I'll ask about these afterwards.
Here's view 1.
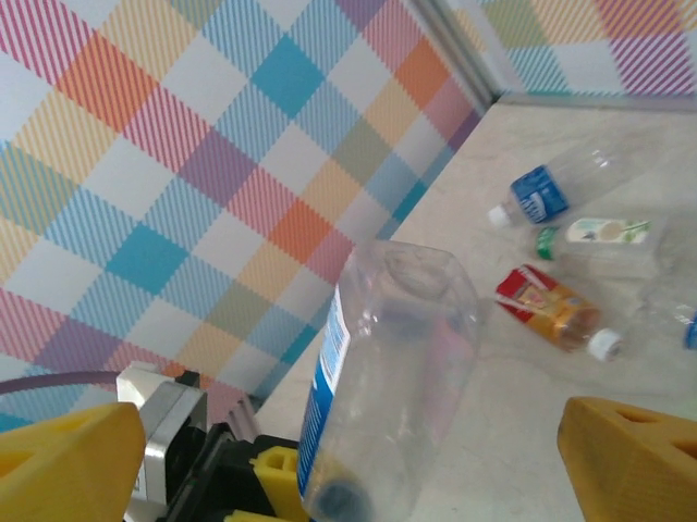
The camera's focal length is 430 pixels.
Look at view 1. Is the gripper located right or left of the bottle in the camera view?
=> left
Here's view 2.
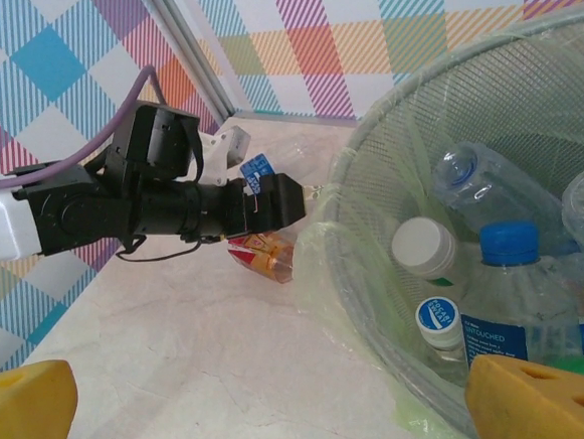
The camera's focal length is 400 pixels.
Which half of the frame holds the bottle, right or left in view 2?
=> right
